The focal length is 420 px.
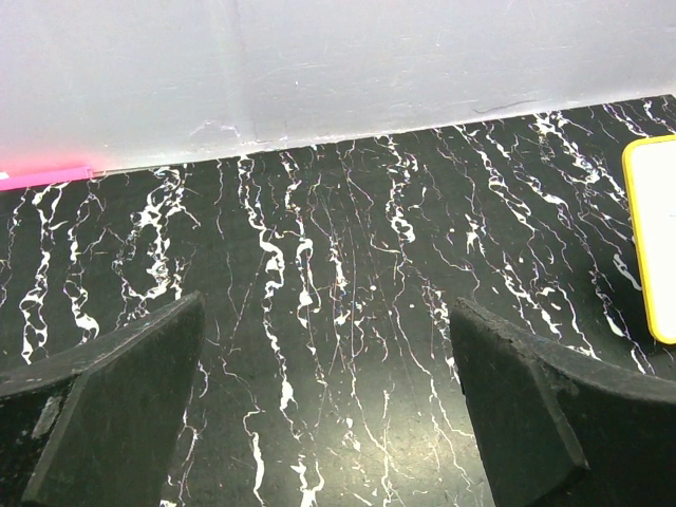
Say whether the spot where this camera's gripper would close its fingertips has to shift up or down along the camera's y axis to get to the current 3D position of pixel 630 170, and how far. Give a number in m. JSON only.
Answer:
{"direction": "up", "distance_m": 0.106}

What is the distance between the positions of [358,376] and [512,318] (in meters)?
0.188

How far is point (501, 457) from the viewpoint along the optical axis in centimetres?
10.6

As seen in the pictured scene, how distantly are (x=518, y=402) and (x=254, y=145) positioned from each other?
0.572 meters

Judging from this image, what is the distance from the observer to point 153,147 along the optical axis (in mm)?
589

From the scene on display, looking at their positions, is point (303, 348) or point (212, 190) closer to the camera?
point (303, 348)

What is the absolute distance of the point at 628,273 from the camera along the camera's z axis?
0.496 m

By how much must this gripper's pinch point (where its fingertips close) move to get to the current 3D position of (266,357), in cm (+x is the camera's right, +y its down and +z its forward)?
(-6.5, 8.8, 28.6)

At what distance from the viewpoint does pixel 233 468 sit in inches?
14.83

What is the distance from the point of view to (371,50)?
53.7cm

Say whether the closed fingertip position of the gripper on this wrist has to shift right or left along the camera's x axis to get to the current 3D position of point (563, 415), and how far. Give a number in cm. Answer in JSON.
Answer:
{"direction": "right", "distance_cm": 4.7}

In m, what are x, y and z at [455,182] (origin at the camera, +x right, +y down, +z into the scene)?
(0.175, -0.103, 0.578)

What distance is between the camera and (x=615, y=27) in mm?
581

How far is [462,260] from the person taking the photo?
505 mm

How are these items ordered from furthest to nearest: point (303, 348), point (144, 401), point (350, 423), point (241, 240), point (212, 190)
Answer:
point (212, 190), point (241, 240), point (303, 348), point (350, 423), point (144, 401)

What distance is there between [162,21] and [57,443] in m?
0.518

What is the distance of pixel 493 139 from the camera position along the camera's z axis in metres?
0.627

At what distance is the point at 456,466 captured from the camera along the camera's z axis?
37.9 centimetres

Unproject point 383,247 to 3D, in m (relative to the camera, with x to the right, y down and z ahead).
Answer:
(0.066, -0.011, 0.515)

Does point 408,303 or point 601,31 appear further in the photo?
point 601,31

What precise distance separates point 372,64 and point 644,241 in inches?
15.06

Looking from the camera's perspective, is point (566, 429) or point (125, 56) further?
point (125, 56)

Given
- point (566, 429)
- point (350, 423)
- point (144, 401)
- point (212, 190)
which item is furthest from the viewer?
point (212, 190)

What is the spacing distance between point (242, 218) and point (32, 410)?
48.9 cm

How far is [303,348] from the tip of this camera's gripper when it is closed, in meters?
0.304

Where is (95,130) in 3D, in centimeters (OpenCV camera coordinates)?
(-31.7, -17.0, 55.4)

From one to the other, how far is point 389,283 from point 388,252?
43mm
